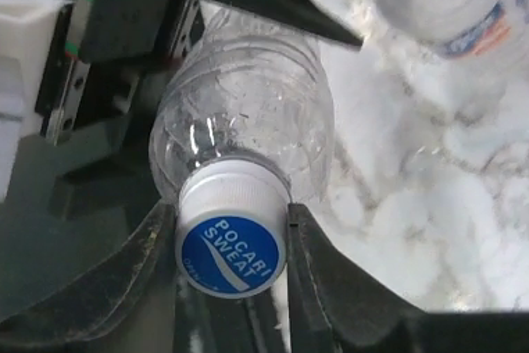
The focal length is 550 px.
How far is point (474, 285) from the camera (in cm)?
39.4
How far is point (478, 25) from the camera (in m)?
0.265
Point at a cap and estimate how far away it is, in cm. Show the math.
Position in the image: (233, 199)
Edge pixels: (227, 298), (236, 160)
Size in pixels = √((236 - 227)² + (298 - 160)²) = 138 px
Physical size ≈ 3.6 cm
Depth = focal length × physical size / size in pixels = 550 × 3.6 / 138 = 14.3 cm
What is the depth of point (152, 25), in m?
0.241
